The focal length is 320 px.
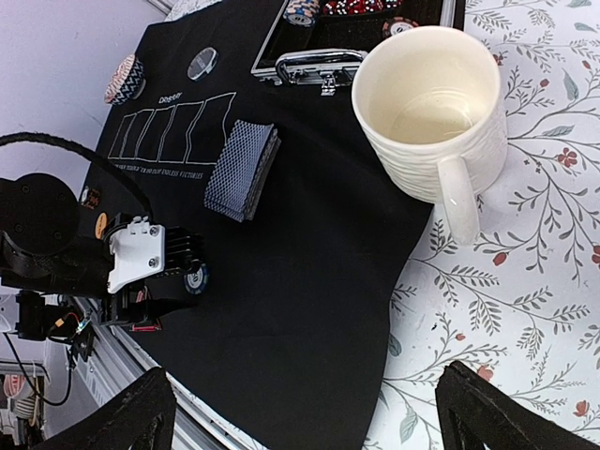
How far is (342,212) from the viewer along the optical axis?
255 mm

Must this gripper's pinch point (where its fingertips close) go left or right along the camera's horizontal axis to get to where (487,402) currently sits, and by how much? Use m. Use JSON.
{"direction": "right", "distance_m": 0.048}

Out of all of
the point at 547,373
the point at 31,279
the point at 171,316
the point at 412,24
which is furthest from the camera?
the point at 171,316

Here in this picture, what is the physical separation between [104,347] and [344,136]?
0.481 metres

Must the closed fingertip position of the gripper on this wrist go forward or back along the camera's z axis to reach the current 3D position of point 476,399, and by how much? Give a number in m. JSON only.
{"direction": "back", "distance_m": 0.023}

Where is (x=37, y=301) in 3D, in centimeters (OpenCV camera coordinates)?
(-47.0, 13.8, 42.1)

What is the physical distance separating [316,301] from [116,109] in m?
0.647

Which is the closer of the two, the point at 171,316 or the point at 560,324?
the point at 560,324

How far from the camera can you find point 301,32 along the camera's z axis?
1.086 feet

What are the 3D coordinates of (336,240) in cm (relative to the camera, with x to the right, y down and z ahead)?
(2.7, 1.3, 25.3)

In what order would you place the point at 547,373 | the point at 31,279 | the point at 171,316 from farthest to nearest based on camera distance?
1. the point at 171,316
2. the point at 31,279
3. the point at 547,373

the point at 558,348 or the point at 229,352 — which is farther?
the point at 229,352

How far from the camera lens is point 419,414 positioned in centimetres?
19.1

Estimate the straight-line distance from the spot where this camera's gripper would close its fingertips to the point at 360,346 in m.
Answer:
0.142

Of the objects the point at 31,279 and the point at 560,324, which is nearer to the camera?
the point at 560,324

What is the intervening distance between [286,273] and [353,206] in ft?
0.268

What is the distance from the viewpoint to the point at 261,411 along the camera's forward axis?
25.5 cm

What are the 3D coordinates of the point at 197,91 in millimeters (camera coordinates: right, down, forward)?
(-155, -196, 429)

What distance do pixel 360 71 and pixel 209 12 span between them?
0.490 m

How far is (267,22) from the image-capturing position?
389 millimetres

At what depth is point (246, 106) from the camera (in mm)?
353

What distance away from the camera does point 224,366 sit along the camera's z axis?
289mm

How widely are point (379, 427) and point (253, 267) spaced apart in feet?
0.587

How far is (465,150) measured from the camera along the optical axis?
150 mm

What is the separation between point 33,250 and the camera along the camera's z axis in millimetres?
149

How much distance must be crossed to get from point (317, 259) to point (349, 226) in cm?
3.8

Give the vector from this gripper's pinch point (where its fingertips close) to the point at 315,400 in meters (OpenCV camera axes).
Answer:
(0.010, 0.090, 0.138)
